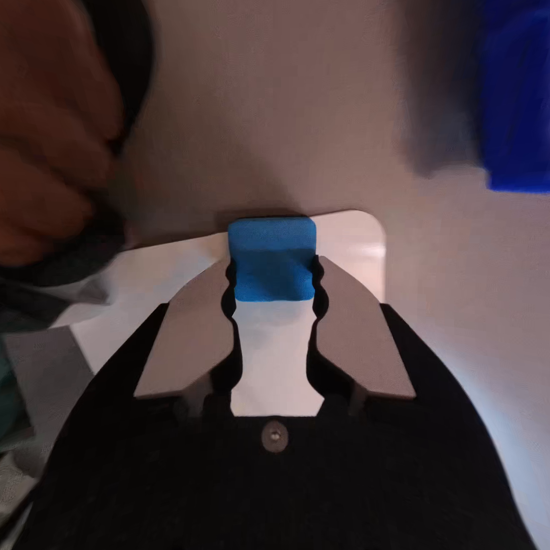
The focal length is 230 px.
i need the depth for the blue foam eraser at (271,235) around 13.2 cm
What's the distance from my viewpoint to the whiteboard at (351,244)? around 15.1 cm
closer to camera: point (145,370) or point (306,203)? point (145,370)
